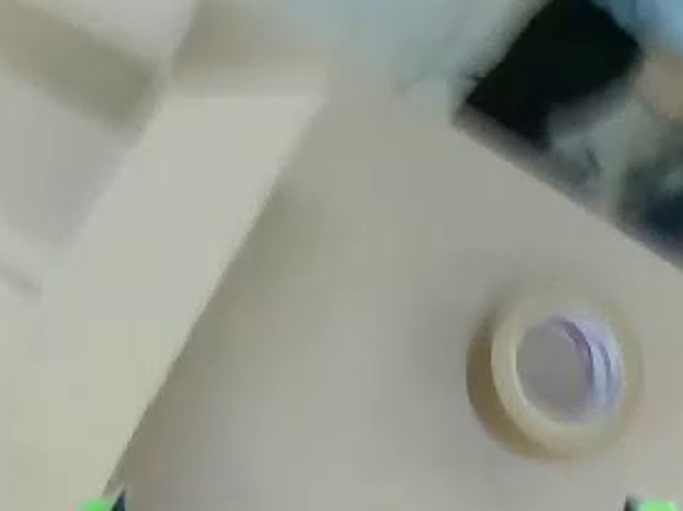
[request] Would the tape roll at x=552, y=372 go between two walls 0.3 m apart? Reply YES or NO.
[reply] YES
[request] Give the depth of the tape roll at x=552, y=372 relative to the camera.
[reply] approximately 61.5 cm
